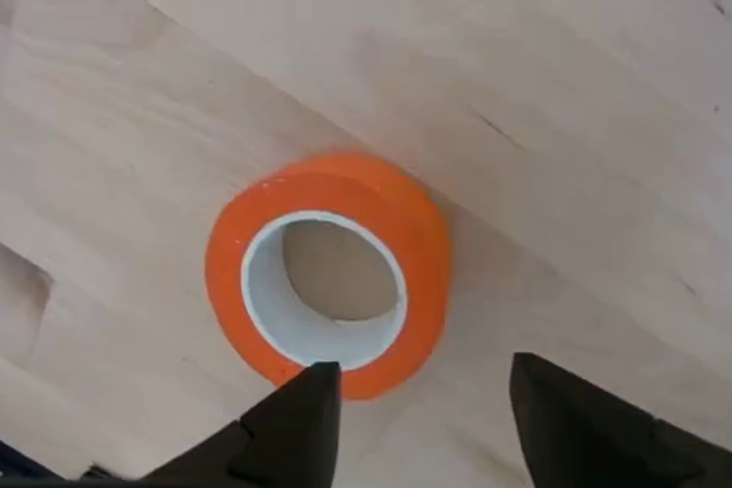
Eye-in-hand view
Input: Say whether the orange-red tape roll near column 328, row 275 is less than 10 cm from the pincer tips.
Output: Yes.
